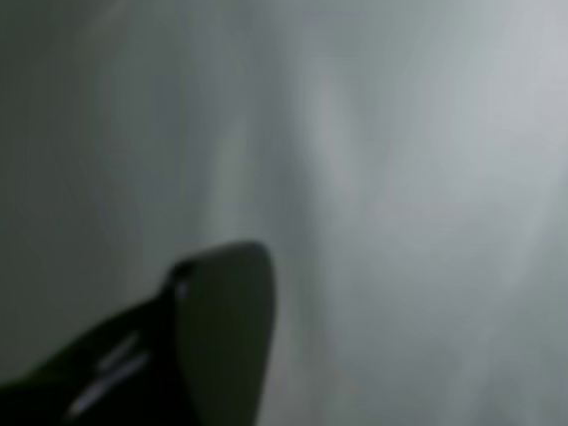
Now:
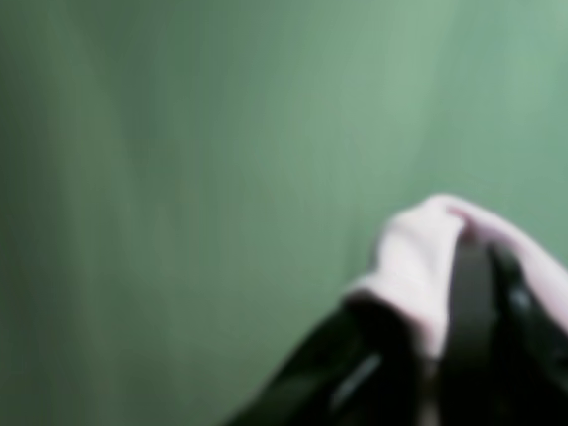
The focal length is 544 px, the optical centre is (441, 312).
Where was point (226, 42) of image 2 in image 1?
[427, 141]
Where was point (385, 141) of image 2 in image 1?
[529, 208]
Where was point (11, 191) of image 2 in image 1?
[306, 234]
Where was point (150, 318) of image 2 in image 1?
[384, 321]
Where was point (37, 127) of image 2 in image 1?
[320, 195]
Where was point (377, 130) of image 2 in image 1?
[523, 200]
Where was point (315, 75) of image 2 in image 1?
[482, 162]
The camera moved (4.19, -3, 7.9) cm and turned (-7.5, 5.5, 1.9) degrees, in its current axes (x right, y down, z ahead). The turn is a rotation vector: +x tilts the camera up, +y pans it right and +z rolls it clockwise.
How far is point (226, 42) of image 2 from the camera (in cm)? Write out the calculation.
Match in image 1: (427, 141)
Lens distortion: small
With the camera's turn undone = (427, 141) rotated by (7.5, -5.5, -1.9) degrees = (365, 59)
Shift in x = 365 - 226 = 139 px
Pixels from centre = 365 - 441 = -76 px
Depth = (focal length * move right - pixels from centre * move ahead) / shift = (544 * 4.19 - (-76) * 7.9) / 139 = (2279.36 - (-600.4)) / 139 = 2879.76 / 139 = 20.7 cm
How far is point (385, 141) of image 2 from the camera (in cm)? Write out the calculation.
Match in image 1: (529, 208)
Lens distortion: small
With the camera's turn undone = (529, 208) rotated by (7.5, -5.5, -1.9) degrees = (473, 131)
Shift in x = 473 - 385 = 88 px
Pixels from centre = 473 - 441 = 32 px
Depth = (focal length * move right - pixels from centre * move ahead) / shift = (544 * 4.19 - 32 * 7.9) / 88 = (2279.36 - 252.8) / 88 = 2026.56 / 88 = 23.0 cm
